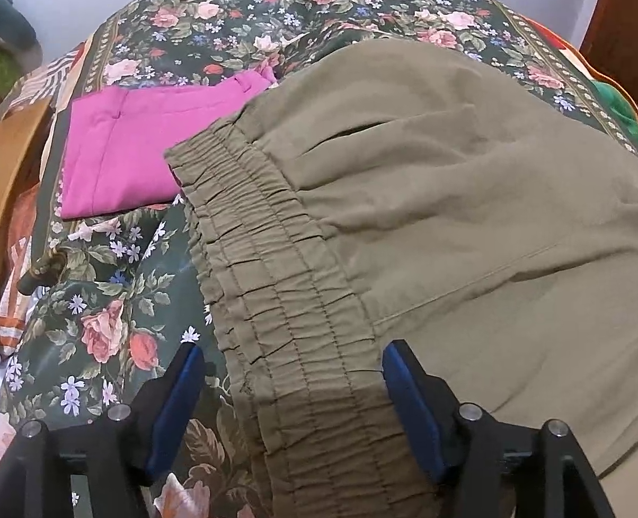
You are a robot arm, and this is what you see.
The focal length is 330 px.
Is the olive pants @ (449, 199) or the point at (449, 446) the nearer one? The point at (449, 446).
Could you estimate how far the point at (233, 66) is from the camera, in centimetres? 38.9 centimetres.
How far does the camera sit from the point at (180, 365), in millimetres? 91 millimetres.
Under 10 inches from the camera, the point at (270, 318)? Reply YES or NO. YES.
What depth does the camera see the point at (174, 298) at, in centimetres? 16.0 centimetres.
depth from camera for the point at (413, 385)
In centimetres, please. 8.6 centimetres.
